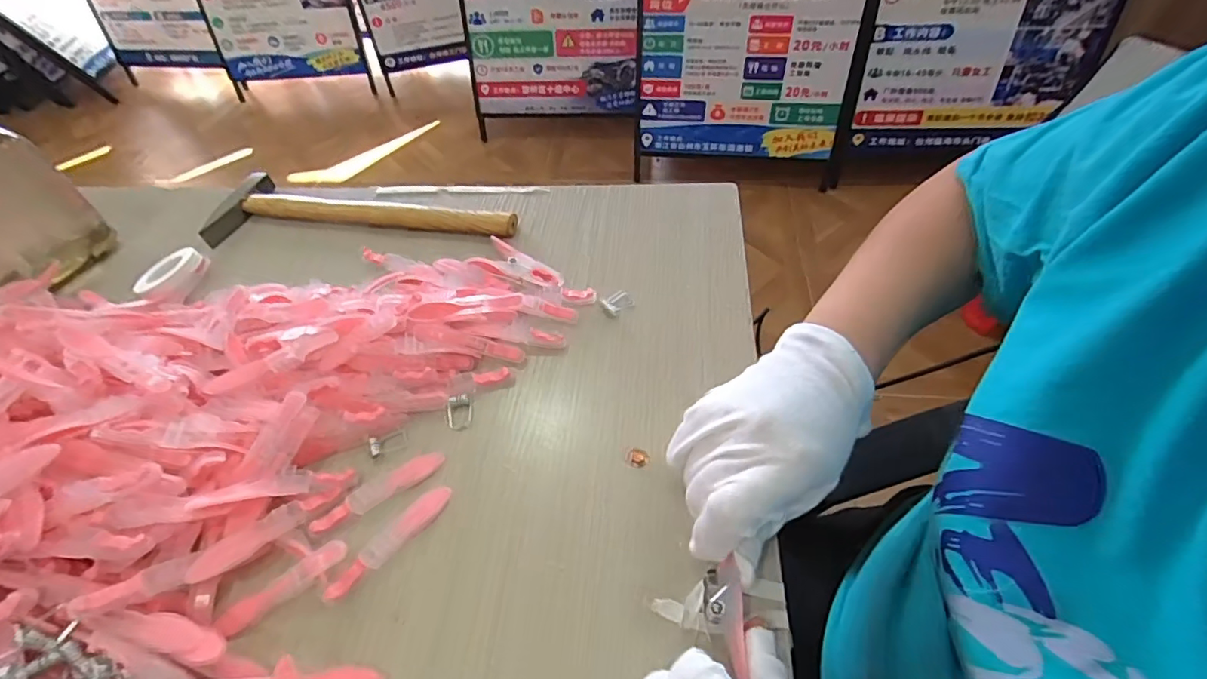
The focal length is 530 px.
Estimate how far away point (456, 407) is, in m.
0.33
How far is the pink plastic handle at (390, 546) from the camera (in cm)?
28.5
